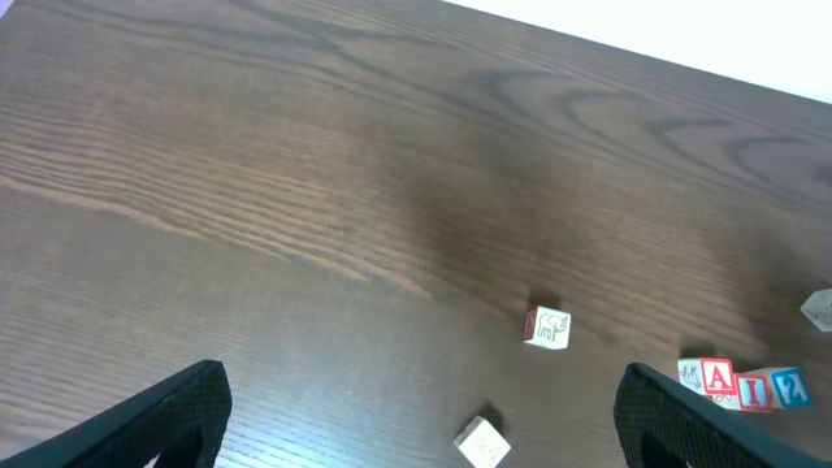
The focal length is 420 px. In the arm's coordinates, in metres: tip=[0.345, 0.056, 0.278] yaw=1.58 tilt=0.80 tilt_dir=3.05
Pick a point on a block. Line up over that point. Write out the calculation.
Block: pixel (547, 320)
Spot straight below the gripper: (381, 383)
Error right in the picture: about 0.140 m
Error up in the picture: about 0.053 m
Picture right, in the arm's axes = (cos(yaw), sin(yaw)) = (cos(1.58), sin(1.58)) = (-0.009, 1.000)
Picture up, in the arm's axes = (-sin(yaw), cos(yaw)) = (-1.000, -0.009)
Move = error right * picture right + error up * picture up = 0.140 * (-0.009, 1.000) + 0.053 * (-1.000, -0.009) = (-0.054, 0.140) m
New position = tip + move = (0.345, 0.056) + (-0.054, 0.140) = (0.291, 0.196) m
Length of the move = sqrt((-0.054)^2 + 0.140^2) = 0.150 m
Already lined up (within 0.02 m)? 0.150 >= 0.02, so no
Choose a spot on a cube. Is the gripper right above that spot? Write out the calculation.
Cube: pixel (706, 372)
Spot straight below the gripper: (381, 383)
Error right in the picture: about 0.279 m
Error up in the picture: about 0.010 m
Picture right, in the arm's axes = (cos(yaw), sin(yaw)) = (cos(1.58), sin(1.58)) = (-0.009, 1.000)
Picture up, in the arm's axes = (-sin(yaw), cos(yaw)) = (-1.000, -0.009)
Move = error right * picture right + error up * picture up = 0.279 * (-0.009, 1.000) + 0.010 * (-1.000, -0.009) = (-0.013, 0.279) m
New position = tip + move = (0.345, 0.056) + (-0.013, 0.279) = (0.332, 0.335) m
Length of the move = sqrt((-0.013)^2 + 0.279^2) = 0.279 m
Lined up (within 0.02 m)? 0.279 >= 0.02, so no
